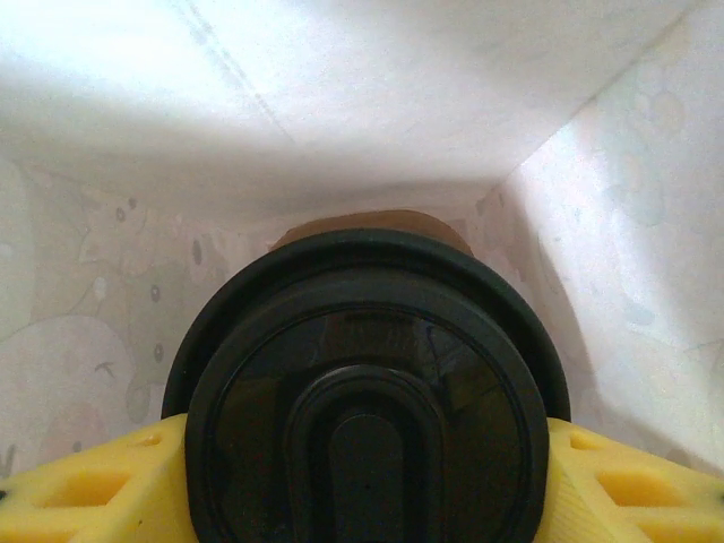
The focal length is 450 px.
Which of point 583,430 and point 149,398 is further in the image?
point 149,398

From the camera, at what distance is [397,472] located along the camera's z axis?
3.05 inches

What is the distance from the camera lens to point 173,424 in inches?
3.44

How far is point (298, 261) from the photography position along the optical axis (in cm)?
9.2

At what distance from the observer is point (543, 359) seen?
9.3cm

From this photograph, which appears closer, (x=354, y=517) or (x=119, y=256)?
(x=354, y=517)

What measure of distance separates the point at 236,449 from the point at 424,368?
37mm

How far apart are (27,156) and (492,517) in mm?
119

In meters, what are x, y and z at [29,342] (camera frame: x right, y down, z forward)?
(-0.069, 0.014, 0.092)

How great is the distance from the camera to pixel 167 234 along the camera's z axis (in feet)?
0.43

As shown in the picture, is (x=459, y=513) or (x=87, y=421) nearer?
(x=459, y=513)

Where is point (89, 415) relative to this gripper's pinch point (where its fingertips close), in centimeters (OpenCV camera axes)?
(-6.3, -0.3, 0.8)

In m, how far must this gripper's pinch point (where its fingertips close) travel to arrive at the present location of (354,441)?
0.02

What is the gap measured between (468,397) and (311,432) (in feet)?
0.09

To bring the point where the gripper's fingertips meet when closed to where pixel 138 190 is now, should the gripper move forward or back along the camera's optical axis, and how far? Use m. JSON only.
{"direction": "forward", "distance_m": 0.024}

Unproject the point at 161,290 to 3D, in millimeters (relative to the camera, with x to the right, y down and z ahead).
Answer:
(-57, 4, 126)

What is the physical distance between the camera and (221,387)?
3.12 inches

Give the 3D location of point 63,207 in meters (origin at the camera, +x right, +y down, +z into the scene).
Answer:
(-0.069, -0.016, 0.102)

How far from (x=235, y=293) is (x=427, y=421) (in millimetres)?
46

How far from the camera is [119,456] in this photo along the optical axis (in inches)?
2.94

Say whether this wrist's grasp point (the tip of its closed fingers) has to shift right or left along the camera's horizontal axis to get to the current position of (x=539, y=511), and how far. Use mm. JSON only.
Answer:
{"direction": "right", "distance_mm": 33}

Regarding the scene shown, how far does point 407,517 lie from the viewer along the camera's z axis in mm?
78

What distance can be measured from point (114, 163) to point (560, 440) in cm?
11.1

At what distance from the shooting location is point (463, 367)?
0.262 ft
